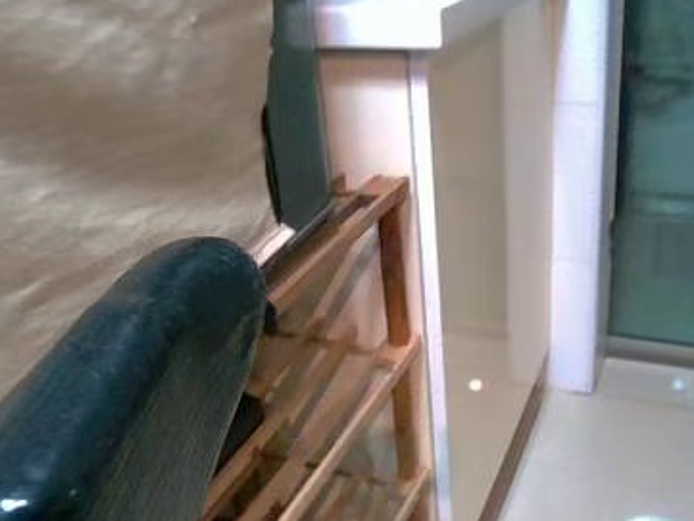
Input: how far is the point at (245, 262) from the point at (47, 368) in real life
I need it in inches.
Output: 1.2 inches
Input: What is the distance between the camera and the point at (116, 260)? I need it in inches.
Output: 16.6 inches
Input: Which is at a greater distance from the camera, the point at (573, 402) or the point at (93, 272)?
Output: the point at (573, 402)
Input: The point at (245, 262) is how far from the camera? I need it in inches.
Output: 3.9 inches
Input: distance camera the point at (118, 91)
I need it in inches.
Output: 15.9 inches
